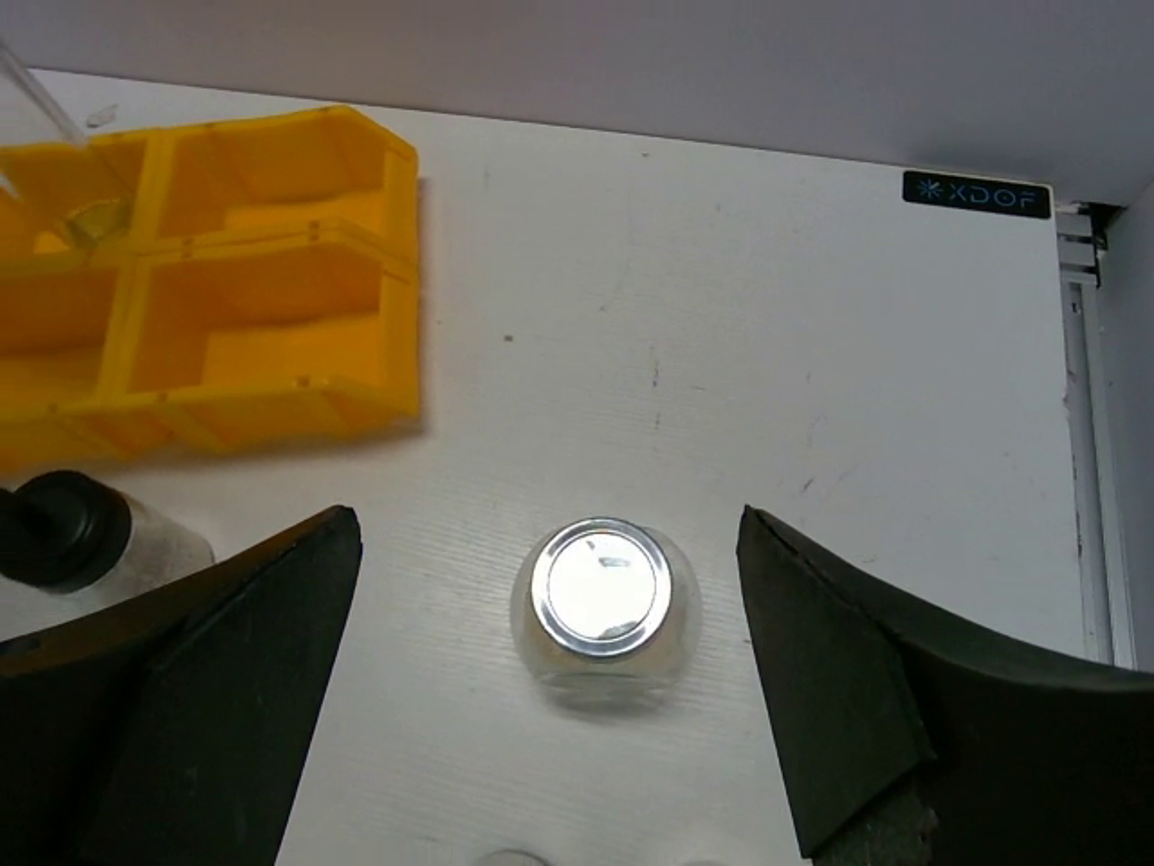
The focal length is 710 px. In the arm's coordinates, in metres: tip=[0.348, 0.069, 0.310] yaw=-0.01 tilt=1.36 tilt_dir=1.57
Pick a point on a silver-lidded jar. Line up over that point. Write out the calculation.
Silver-lidded jar: at (606, 599)
Spot straight below the gripper: (595, 680)
Offset right in the picture ≈ 0.007 m
Offset up in the picture ≈ 0.034 m
Picture right, in the arm's axes = (cos(yaw), sin(yaw)) = (cos(-0.01), sin(-0.01)) = (1.000, -0.010)
Picture up, in the arm's axes = (-sin(yaw), cos(yaw)) = (0.010, 1.000)
Move = offset right × picture right + offset up × picture up = 0.007 × (1.000, -0.010) + 0.034 × (0.010, 1.000) = (0.007, 0.034) m
New position = tip + move = (0.348, 0.069) + (0.007, 0.034) = (0.355, 0.103) m
Length of the move = √(0.007² + 0.034²) = 0.035 m
Already lined up (within 0.02 m)? 0.035 ≥ 0.02, so no
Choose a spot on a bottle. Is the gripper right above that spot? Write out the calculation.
Bottle: at (78, 540)
Spot straight below the gripper: (595, 680)
Offset right in the picture ≈ -0.265 m
Offset up in the picture ≈ 0.065 m
Picture right, in the arm's axes = (cos(yaw), sin(yaw)) = (cos(-0.01), sin(-0.01)) = (1.000, -0.010)
Picture up, in the arm's axes = (-sin(yaw), cos(yaw)) = (0.010, 1.000)
Move = offset right × picture right + offset up × picture up = -0.265 × (1.000, -0.010) + 0.065 × (0.010, 1.000) = (-0.264, 0.068) m
New position = tip + move = (0.348, 0.069) + (-0.264, 0.068) = (0.084, 0.137) m
Length of the move = √((-0.264)² + 0.068²) = 0.273 m
Lined up (within 0.02 m)? 0.273 ≥ 0.02, so no
